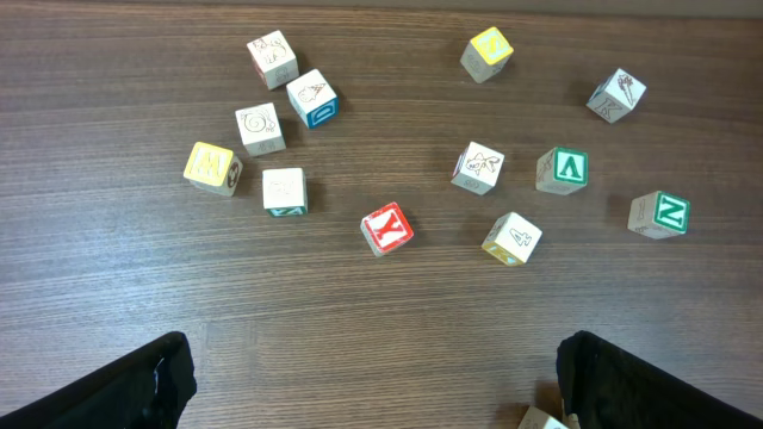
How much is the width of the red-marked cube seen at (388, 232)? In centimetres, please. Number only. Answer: 3.2
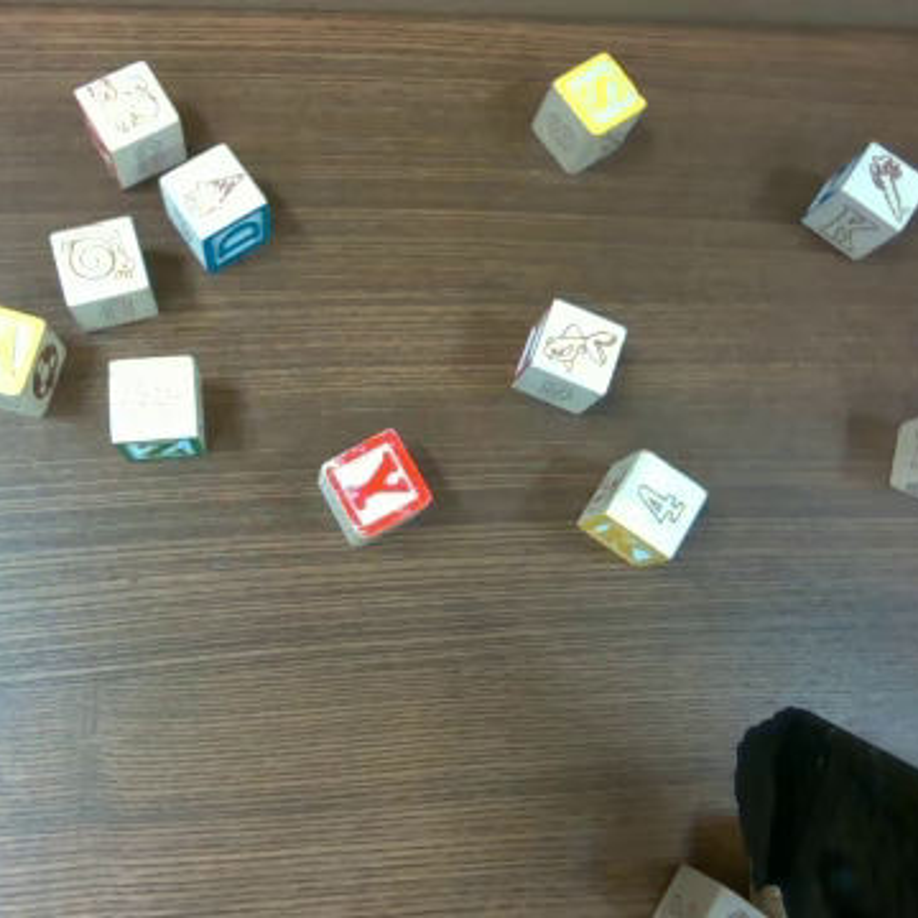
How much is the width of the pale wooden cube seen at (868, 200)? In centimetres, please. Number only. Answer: 3.5
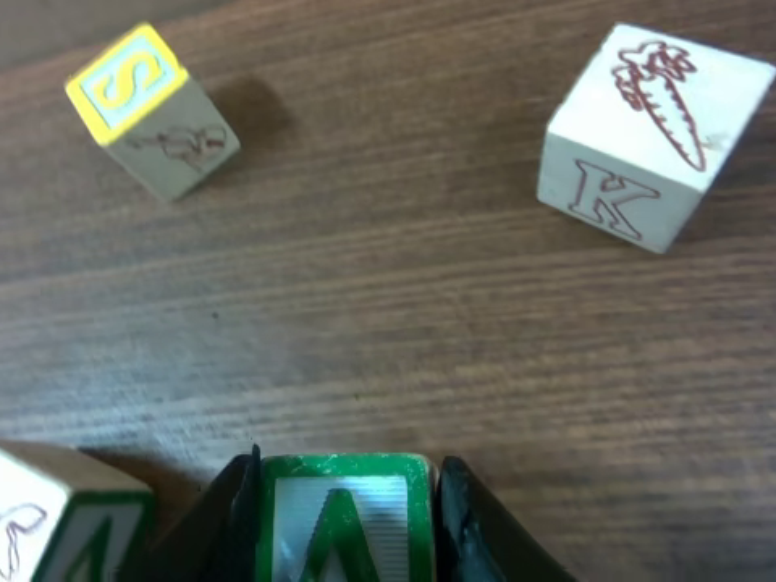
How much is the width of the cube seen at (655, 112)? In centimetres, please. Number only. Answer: 3.0
